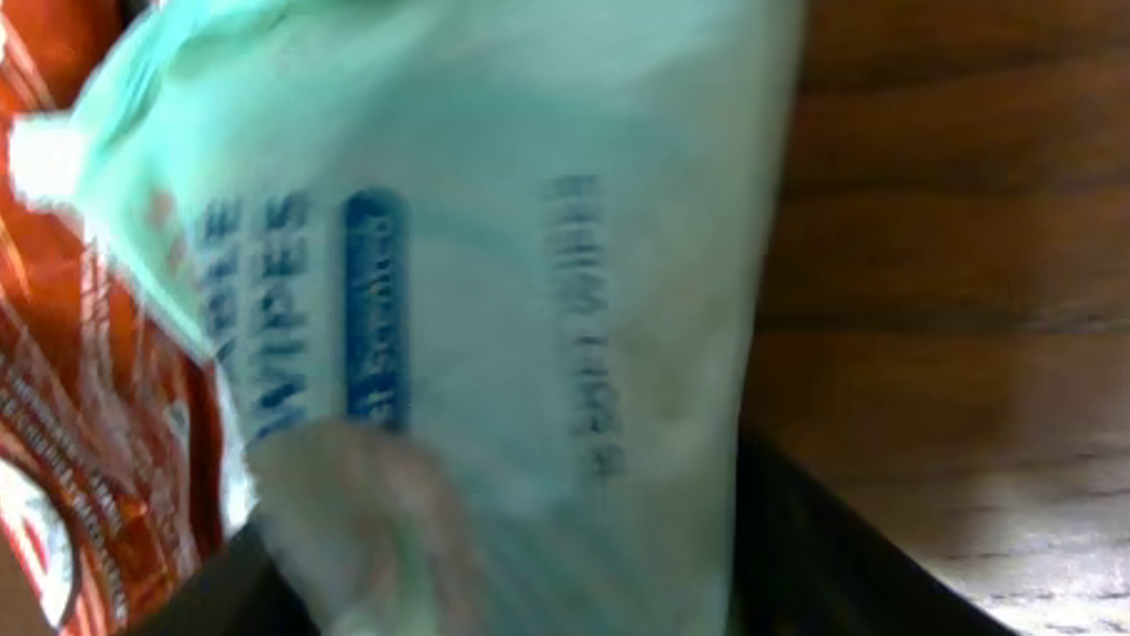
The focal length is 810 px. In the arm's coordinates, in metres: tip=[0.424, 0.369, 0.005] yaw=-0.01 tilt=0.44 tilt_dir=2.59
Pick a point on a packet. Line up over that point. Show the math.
Packet: at (410, 158)
Spot straight below the gripper: (554, 470)
Gap right in the image: about -0.002 m
Gap up in the image: about 0.045 m
Image right, in the arm's axes = (cos(yaw), sin(yaw)) = (cos(-0.01), sin(-0.01)) = (1.000, -0.010)
Image up, in the arm's axes = (-sin(yaw), cos(yaw)) = (0.010, 1.000)
Move = gap right * image right + gap up * image up = -0.002 * (1.000, -0.010) + 0.045 * (0.010, 1.000) = (-0.002, 0.045) m
Goal = tip + move = (0.424, 0.369) + (-0.002, 0.045) = (0.422, 0.414) m
Length of the move = sqrt((-0.002)^2 + 0.045^2) = 0.045 m
Lined up before the move (within 0.02 m)? 0.045 >= 0.02, so no
